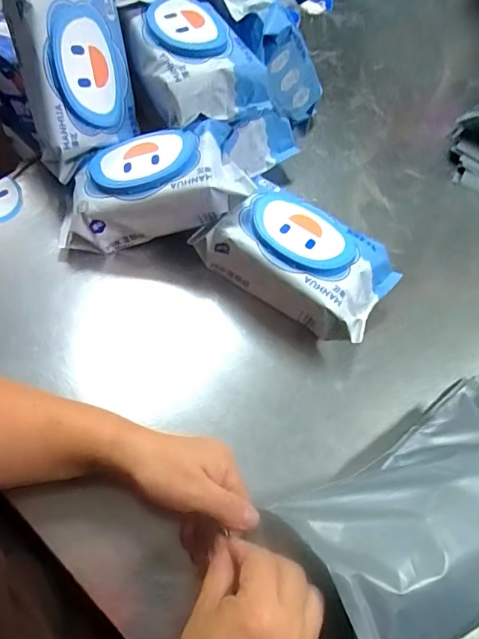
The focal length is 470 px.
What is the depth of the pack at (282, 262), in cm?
49.4
